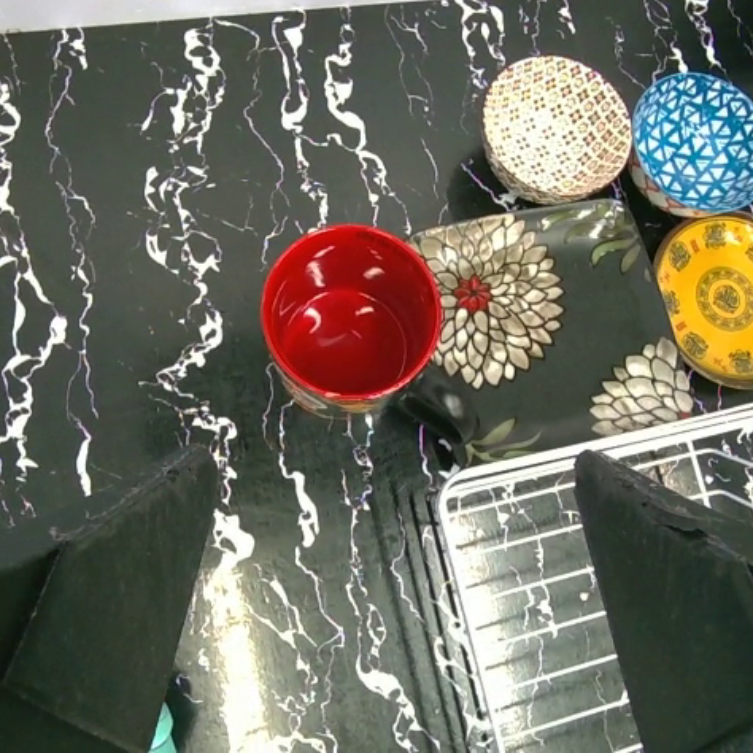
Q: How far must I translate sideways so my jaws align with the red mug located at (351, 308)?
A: Left 0.040m
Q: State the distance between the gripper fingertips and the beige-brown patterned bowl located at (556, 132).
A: 0.388m
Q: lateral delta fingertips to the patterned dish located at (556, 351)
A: Right 0.116m
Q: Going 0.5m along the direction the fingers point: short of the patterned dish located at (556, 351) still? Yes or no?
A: No
